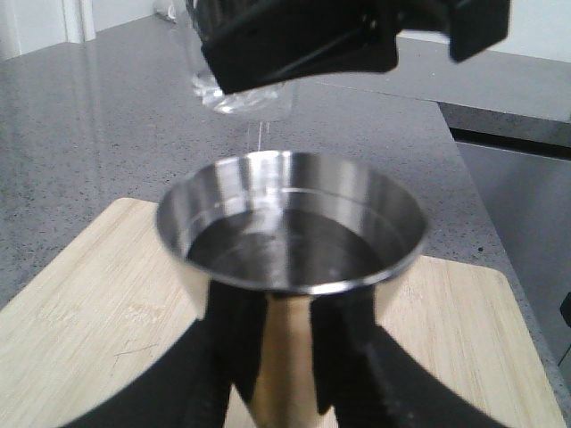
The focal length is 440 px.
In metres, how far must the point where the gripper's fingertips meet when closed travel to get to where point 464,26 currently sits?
0.109

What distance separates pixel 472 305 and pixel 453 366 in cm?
5.4

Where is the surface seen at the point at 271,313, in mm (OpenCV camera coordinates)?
(-2, 18, 66)

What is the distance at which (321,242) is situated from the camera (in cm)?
10.4

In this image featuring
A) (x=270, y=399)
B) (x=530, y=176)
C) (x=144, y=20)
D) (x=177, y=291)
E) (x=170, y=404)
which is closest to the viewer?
(x=170, y=404)

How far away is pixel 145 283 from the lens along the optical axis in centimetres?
25.0

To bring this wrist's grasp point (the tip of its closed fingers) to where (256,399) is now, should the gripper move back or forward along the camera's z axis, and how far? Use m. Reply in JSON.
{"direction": "back", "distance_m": 0.028}

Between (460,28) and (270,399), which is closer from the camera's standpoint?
(270,399)

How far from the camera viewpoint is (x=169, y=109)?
21.34 inches

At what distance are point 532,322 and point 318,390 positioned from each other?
0.838ft

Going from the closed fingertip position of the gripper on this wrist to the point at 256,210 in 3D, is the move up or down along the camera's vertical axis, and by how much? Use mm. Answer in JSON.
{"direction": "up", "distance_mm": 30}

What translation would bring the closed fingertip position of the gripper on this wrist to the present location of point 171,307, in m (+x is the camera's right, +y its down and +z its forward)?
(-0.061, 0.027, 0.121)

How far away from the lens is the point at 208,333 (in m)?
0.085

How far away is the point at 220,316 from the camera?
0.072 meters

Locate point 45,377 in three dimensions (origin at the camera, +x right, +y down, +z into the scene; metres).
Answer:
(-0.104, 0.079, 0.193)

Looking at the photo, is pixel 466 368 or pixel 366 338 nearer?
pixel 366 338

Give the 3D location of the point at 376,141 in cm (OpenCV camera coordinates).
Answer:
(11.1, -6.7, 53.6)

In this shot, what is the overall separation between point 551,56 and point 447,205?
998 millimetres

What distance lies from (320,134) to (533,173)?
1.434ft

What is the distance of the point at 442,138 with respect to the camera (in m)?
0.570

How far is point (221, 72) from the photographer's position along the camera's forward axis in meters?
0.173

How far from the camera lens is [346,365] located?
0.276 feet

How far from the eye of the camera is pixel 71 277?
24.7 centimetres

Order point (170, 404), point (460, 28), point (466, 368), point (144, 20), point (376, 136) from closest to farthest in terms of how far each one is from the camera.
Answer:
point (170, 404), point (460, 28), point (466, 368), point (376, 136), point (144, 20)

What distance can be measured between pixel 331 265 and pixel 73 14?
807 millimetres

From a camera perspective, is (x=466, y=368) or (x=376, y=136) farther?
(x=376, y=136)
